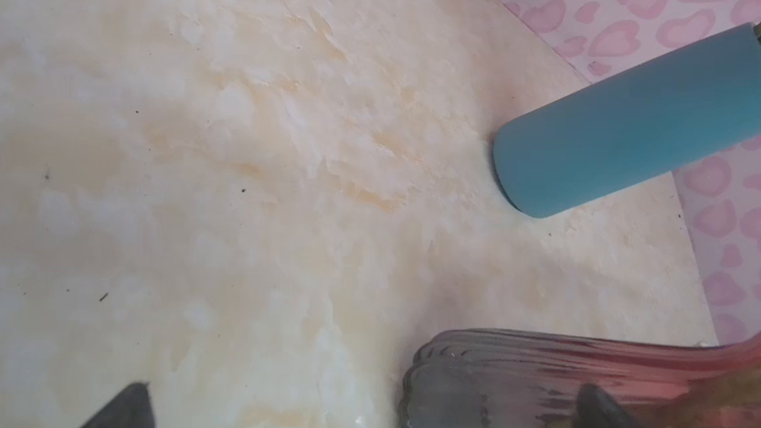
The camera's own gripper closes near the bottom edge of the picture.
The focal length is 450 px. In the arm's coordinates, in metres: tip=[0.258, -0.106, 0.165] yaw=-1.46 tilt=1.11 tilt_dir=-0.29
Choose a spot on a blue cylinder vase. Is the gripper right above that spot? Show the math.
Blue cylinder vase: at (703, 96)
Where the gripper would land: (139, 417)
Gap right in the image ≈ 0.293 m
Gap up in the image ≈ 0.188 m
Image right, in the arm's axes = (cos(yaw), sin(yaw)) = (cos(-1.46), sin(-1.46)) = (0.111, -0.994)
Image up, in the arm's axes = (-sin(yaw), cos(yaw)) = (0.994, 0.111)
Move = gap right × image right + gap up × image up = 0.293 × (0.111, -0.994) + 0.188 × (0.994, 0.111) = (0.219, -0.270) m
New position = tip + move = (0.258, -0.106) + (0.219, -0.270) = (0.477, -0.376) m
Distance to move = √(0.219² + (-0.270)²) = 0.348 m
Lined up (within 0.02 m)? 0.348 ≥ 0.02, so no
